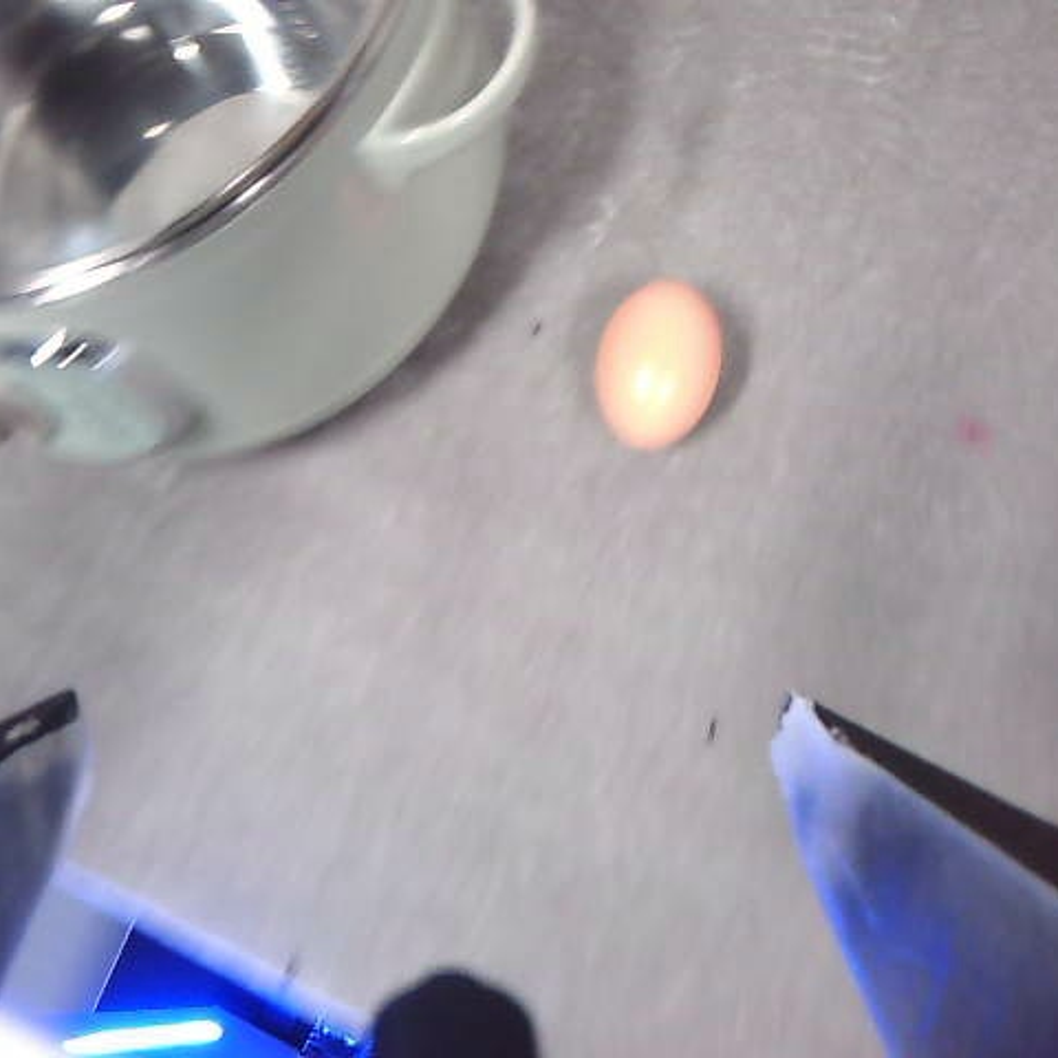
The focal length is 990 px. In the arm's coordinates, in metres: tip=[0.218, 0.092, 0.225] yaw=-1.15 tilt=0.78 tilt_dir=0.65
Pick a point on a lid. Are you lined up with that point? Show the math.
Lid: pixel (1, 148)
Where the gripper would land, going straight down: (573, 846)
Error right in the picture ≈ -0.221 m
Error up in the picture ≈ 0.277 m
Picture right, in the arm's axes = (cos(yaw), sin(yaw)) = (cos(-1.15), sin(-1.15)) = (0.408, -0.913)
Picture up, in the arm's axes = (-sin(yaw), cos(yaw)) = (0.913, 0.408)
Move = error right × picture right + error up × picture up = -0.221 × (0.408, -0.913) + 0.277 × (0.913, 0.408) = (0.163, 0.315) m
Goal = tip + move = (0.218, 0.092) + (0.163, 0.315) = (0.381, 0.407) m
Length of the move = √(0.163² + 0.315²) = 0.355 m
Lined up (within 0.02 m)? 0.355 ≥ 0.02, so no
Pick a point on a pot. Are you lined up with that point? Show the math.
Pot: pixel (314, 203)
Where the gripper would land, going straight down: (573, 846)
Error right in the picture ≈ -0.056 m
Error up in the picture ≈ 0.167 m
Picture right, in the arm's axes = (cos(yaw), sin(yaw)) = (cos(-1.15), sin(-1.15)) = (0.408, -0.913)
Picture up, in the arm's axes = (-sin(yaw), cos(yaw)) = (0.913, 0.408)
Move = error right × picture right + error up × picture up = -0.056 × (0.408, -0.913) + 0.167 × (0.913, 0.408) = (0.130, 0.119) m
Goal = tip + move = (0.218, 0.092) + (0.130, 0.119) = (0.348, 0.211) m
Length of the move = √(0.130² + 0.119²) = 0.176 m
Lined up (within 0.02 m)? 0.176 ≥ 0.02, so no
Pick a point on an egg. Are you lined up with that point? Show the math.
Egg: pixel (662, 342)
Where the gripper would land, going straight down: (573, 846)
Error right in the picture ≈ 0.041 m
Error up in the picture ≈ 0.160 m
Picture right, in the arm's axes = (cos(yaw), sin(yaw)) = (cos(-1.15), sin(-1.15)) = (0.408, -0.913)
Picture up, in the arm's axes = (-sin(yaw), cos(yaw)) = (0.913, 0.408)
Move = error right × picture right + error up × picture up = 0.041 × (0.408, -0.913) + 0.160 × (0.913, 0.408) = (0.163, 0.028) m
Goal = tip + move = (0.218, 0.092) + (0.163, 0.028) = (0.381, 0.120) m
Length of the move = √(0.163² + 0.028²) = 0.165 m
Lined up (within 0.02 m)? 0.165 ≥ 0.02, so no
